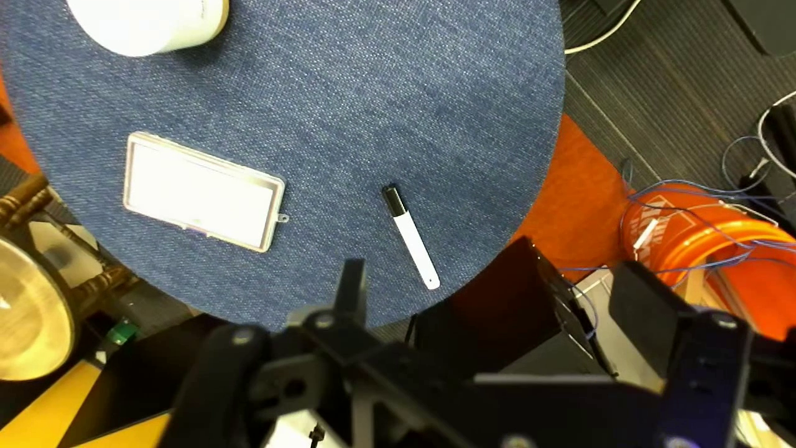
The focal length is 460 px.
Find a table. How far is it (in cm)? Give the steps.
Pixel: (332, 124)
Opposite edges: (40, 164), (548, 164)
Apparent span = 548 - 40 = 508 px
True span ≈ 58.4 cm
Depth = focal length × true span / apparent span = 460 × 58.4 / 508 = 52.9 cm
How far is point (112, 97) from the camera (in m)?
0.494
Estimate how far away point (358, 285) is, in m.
0.135
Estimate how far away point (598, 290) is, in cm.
123.6
